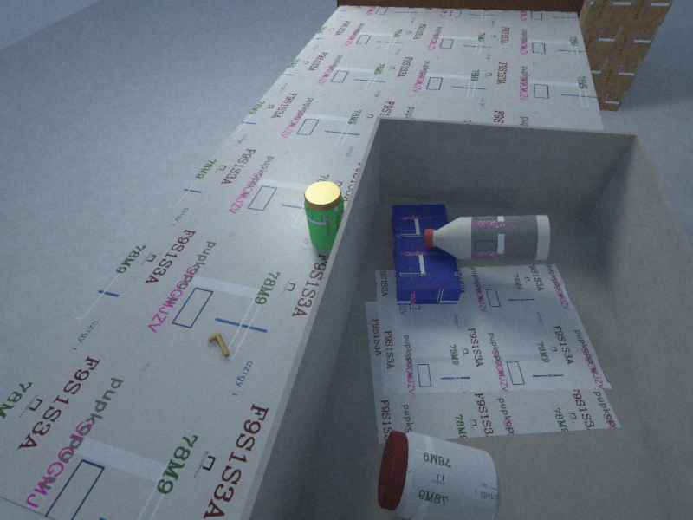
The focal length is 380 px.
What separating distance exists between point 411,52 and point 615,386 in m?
1.090

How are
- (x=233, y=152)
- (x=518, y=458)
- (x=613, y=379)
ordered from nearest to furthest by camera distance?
(x=518, y=458), (x=613, y=379), (x=233, y=152)

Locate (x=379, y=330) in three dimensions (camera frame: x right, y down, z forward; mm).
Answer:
(50, 106, 575)

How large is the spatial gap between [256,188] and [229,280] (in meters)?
0.244

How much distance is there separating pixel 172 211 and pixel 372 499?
2.089 ft

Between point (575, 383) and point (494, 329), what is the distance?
11.9 cm

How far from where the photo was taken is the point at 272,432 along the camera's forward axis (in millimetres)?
330

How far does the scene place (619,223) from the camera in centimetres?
58.6

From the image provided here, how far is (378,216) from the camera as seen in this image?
735 mm

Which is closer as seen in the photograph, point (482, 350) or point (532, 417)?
point (532, 417)

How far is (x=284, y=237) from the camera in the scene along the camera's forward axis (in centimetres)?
71.7

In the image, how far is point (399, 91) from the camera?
1051mm

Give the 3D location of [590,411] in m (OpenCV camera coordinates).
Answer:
(0.307, 0.190, 0.484)

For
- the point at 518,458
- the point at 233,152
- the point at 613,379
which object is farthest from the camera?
the point at 233,152

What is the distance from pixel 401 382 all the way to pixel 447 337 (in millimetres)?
98

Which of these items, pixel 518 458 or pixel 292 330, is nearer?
pixel 518 458

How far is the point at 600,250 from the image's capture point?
2.089 feet

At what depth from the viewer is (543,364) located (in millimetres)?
526

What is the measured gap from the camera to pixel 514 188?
69.1cm

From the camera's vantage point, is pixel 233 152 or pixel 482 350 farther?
pixel 233 152

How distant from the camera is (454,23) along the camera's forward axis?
133.7 centimetres

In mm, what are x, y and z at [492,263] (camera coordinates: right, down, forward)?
(245, 7, 644)

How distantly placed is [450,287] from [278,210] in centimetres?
37.9
